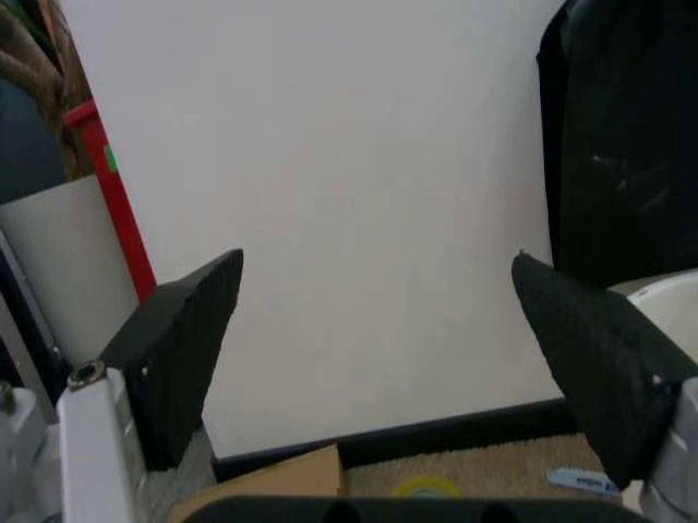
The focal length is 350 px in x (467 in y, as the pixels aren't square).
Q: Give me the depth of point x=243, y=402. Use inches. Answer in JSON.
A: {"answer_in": 26.0}
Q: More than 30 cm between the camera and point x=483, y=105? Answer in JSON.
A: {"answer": true}
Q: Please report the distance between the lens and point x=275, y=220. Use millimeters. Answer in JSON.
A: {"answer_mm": 561}
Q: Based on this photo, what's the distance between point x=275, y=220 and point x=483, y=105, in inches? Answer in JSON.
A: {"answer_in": 13.1}
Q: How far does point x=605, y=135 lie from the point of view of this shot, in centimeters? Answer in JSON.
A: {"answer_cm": 42.5}
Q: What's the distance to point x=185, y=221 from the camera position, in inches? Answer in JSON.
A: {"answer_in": 22.7}
